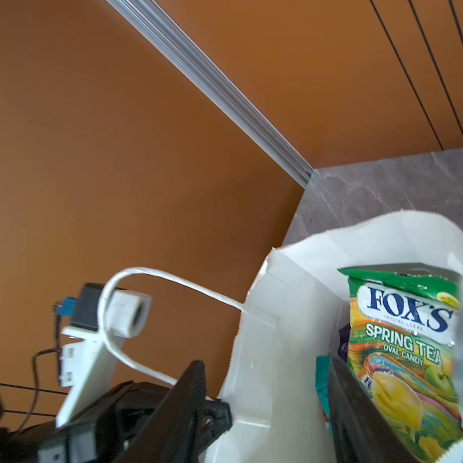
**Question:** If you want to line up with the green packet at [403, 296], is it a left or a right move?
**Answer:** Right

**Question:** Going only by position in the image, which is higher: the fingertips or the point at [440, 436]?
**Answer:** The fingertips

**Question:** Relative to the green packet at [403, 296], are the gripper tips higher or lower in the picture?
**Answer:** Lower

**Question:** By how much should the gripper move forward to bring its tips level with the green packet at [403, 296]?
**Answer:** 12.1 centimeters

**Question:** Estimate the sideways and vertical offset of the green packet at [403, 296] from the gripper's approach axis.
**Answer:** 12.9 centimeters to the right, 7.4 centimeters down

